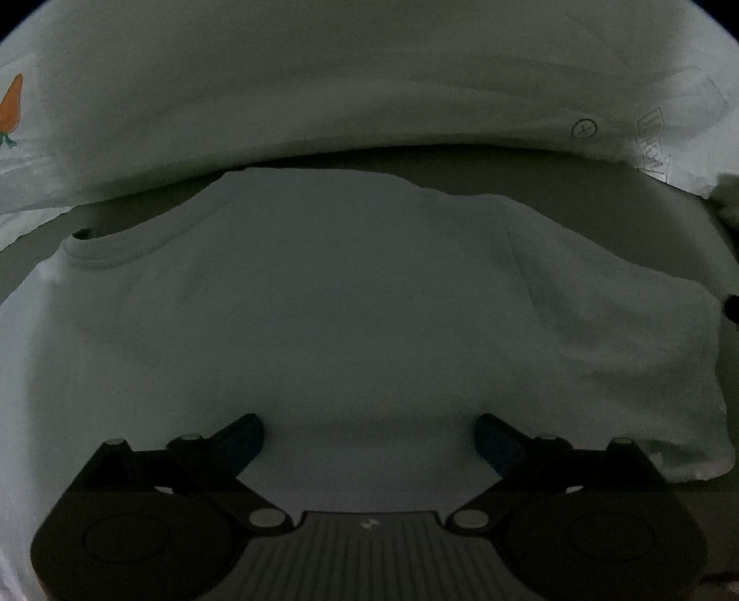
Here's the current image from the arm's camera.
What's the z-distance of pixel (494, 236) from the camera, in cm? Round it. 18 cm
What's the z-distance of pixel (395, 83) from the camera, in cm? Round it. 18 cm
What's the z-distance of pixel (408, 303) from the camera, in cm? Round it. 17 cm
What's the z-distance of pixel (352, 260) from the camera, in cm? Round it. 18 cm
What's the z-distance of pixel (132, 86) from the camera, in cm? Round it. 14 cm
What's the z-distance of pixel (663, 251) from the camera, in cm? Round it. 18 cm
